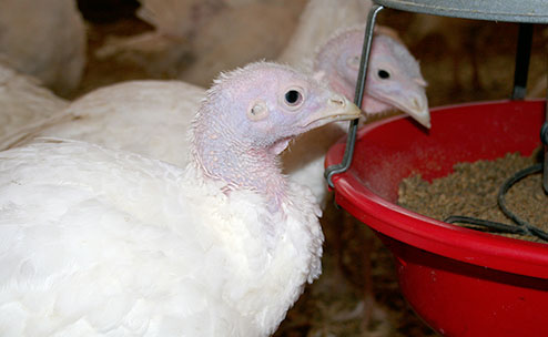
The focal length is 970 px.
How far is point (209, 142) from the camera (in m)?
0.869
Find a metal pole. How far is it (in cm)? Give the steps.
Pixel: (357, 99)
Endpoints: (333, 185), (375, 3)
Size in the image = sqrt((375 - 333)^2 + (185 - 3)^2) = 187 px
Real size ≈ 17.0 cm
Depth = focal length * real size / size in the image = 970 * 17.0 / 187 = 88.2 cm
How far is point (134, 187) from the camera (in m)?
0.857
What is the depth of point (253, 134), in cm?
87.3
